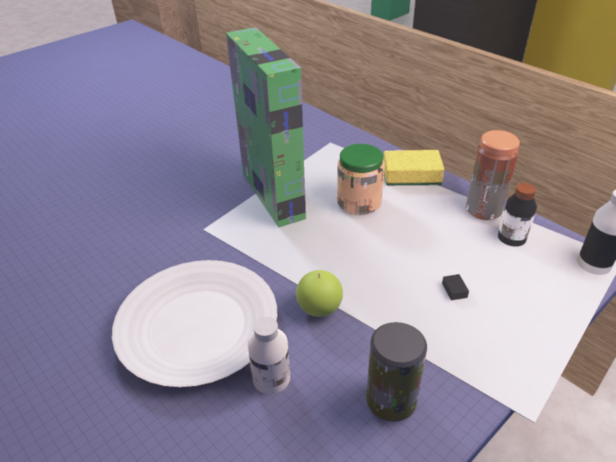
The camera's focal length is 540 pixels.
direct distance the block at x=455, y=287–the can at x=395, y=370:
26.7 cm.
true distance point x=507, y=90 to the box at x=269, y=122:
64.6 cm.
Euclidean the jar at x=360, y=179–point x=465, y=189:
24.5 cm.
straight-line distance point x=175, y=337 to point x=607, y=318:
104.4 cm.
the jar at x=360, y=179 z distance from camera:
94.5 cm.
range offset the block at x=455, y=287 behind the can at x=395, y=370:
22.3 cm.
point x=465, y=189 observed depth:
106.0 cm.
farther from camera (the box at x=269, y=122 vs point x=607, y=318):
Point x=607, y=318.
